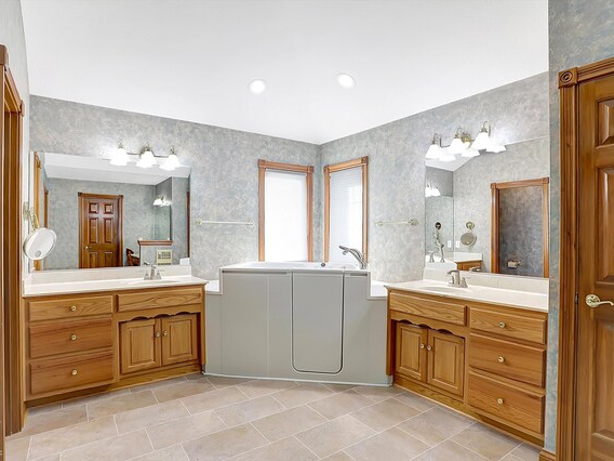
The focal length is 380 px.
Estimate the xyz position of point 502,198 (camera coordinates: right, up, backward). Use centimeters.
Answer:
(152, 25, -289)

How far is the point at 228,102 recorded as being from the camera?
375 centimetres

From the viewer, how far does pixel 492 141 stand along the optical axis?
9.79 feet

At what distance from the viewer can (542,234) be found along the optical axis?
253 centimetres

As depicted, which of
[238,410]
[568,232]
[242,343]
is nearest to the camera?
[568,232]

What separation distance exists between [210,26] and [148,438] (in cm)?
281

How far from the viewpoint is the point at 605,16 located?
69.7 inches

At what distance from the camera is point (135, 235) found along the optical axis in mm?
3628

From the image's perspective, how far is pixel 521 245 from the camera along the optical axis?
271 centimetres

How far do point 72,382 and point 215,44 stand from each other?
2.77 metres

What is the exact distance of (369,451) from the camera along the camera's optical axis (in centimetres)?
216

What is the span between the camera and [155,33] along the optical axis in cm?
278

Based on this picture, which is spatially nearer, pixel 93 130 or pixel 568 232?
pixel 568 232

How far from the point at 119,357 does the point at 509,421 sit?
9.25 ft

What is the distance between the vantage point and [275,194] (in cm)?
449

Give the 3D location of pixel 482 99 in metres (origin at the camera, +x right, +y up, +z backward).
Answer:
(1.45, 1.08, -3.06)

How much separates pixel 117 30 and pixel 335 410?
3.12m

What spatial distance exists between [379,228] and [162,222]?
7.29 feet

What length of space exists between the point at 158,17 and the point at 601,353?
3.34 meters

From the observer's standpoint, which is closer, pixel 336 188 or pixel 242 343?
pixel 242 343

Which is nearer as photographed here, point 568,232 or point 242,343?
point 568,232

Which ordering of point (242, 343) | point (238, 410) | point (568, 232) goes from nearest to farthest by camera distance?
point (568, 232) < point (238, 410) < point (242, 343)

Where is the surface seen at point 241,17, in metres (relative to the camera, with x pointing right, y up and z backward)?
(-0.47, 1.53, -2.71)
